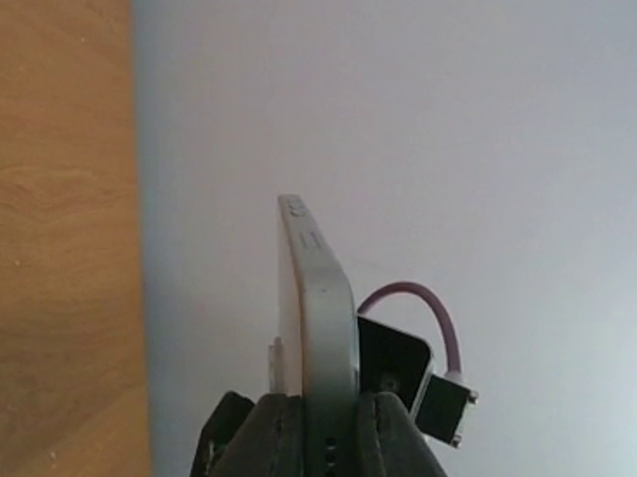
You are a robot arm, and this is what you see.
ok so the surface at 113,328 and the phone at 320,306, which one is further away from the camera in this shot The surface at 113,328, by depth.
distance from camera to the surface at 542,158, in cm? About 79.1 cm from the camera.
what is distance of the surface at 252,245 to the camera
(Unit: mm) Close to 816 mm.
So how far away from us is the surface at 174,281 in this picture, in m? Roughly 0.819 m.
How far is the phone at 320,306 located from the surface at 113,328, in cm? Approximately 65.2 cm.
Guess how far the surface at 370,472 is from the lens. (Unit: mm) It's about 73 mm away.
